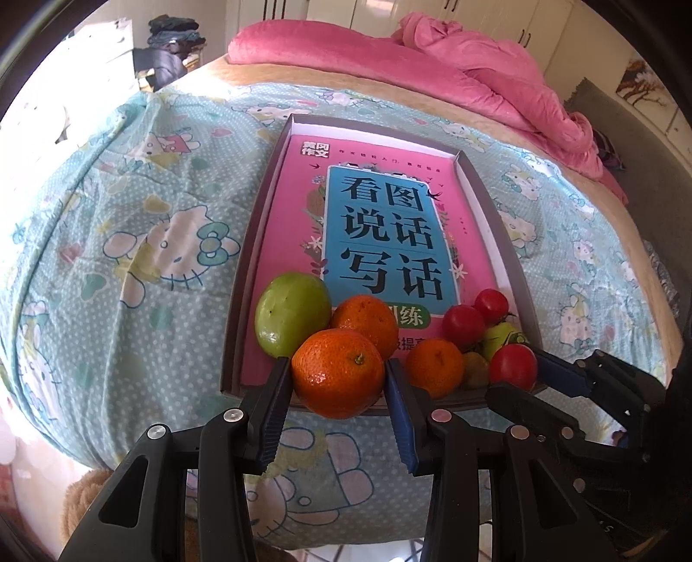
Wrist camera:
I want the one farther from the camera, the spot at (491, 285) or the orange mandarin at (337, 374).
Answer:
spot at (491, 285)
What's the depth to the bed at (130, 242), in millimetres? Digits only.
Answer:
174
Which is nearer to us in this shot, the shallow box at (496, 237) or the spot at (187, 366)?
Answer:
spot at (187, 366)
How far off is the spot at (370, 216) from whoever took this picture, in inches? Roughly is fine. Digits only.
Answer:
9
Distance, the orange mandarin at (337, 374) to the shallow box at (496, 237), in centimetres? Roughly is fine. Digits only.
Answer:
23
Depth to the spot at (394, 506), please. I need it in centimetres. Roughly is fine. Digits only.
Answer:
13
